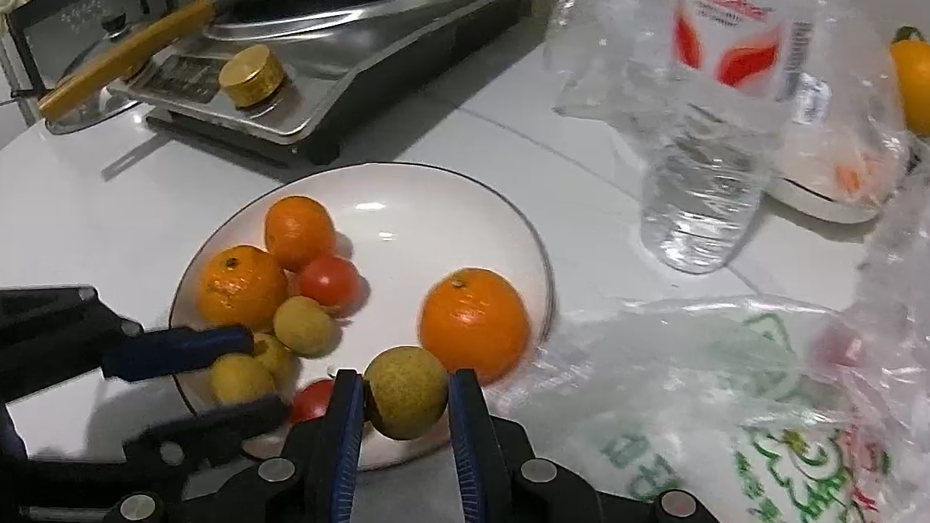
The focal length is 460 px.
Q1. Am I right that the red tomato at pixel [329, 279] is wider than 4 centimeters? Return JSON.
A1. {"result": false}

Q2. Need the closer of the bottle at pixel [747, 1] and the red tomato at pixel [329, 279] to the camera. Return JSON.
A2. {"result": "bottle"}

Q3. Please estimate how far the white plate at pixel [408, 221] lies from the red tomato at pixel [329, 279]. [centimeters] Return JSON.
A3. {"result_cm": 6.6}

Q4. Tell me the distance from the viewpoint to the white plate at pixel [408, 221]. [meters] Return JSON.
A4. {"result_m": 0.254}

